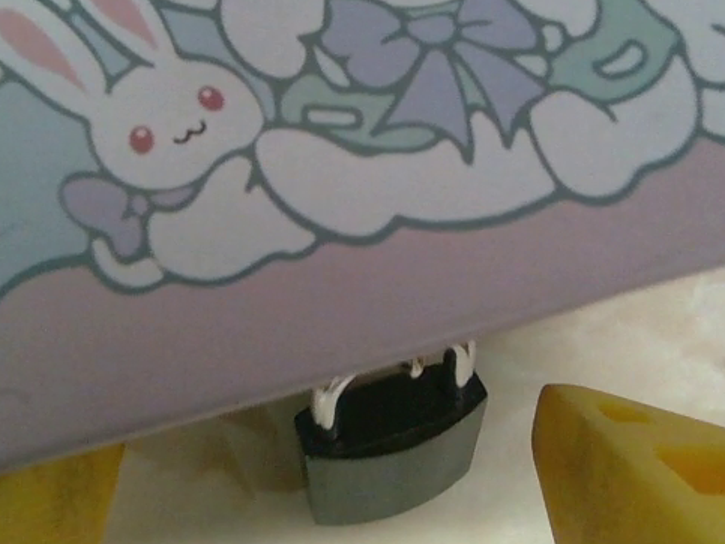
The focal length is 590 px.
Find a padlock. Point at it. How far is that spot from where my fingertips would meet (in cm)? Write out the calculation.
Where the fingertips would meet: pixel (329, 411), depth ≈ 9.4 cm
Padlock: pixel (391, 444), depth ≈ 9.2 cm
Ahead = object depth − fingertip depth = 9.2 − 9.4 = -0.2 cm
Right of the fingertips ≈ 1.0 cm
Down from the fingertips ≈ 0.4 cm
Distance = √(ahead² + right² + down²) = √((-0.2)² + 1.0² + 0.4²) = 1.1 cm
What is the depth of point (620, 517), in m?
0.07
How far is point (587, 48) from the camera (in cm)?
5.7
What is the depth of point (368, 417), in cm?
9.3
